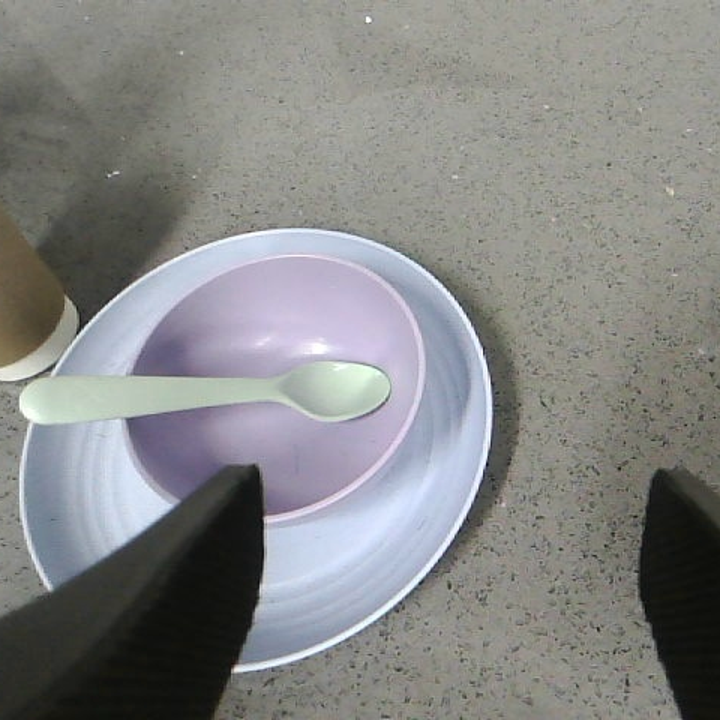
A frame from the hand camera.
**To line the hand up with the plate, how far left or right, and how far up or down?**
51 millimeters left and 145 millimeters down.

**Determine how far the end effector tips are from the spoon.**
Something like 252 millimeters.

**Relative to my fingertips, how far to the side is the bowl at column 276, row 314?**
Approximately 92 millimeters left.

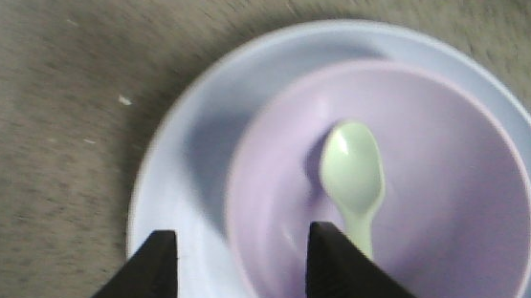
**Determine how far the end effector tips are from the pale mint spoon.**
Something like 136 millimeters.

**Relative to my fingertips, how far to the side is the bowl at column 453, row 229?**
Approximately 111 millimeters right.

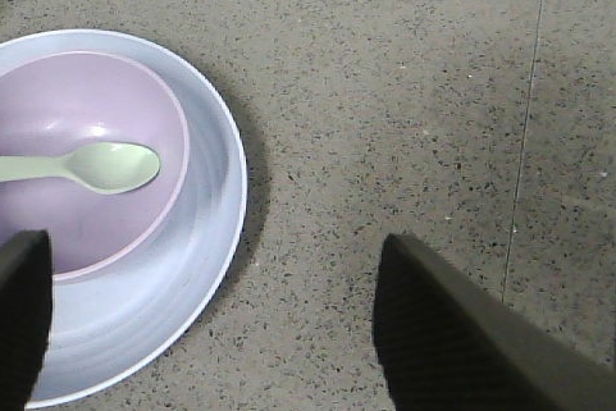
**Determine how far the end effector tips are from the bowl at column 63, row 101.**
Something like 286 millimeters.

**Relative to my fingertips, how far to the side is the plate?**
Approximately 51 millimeters left.

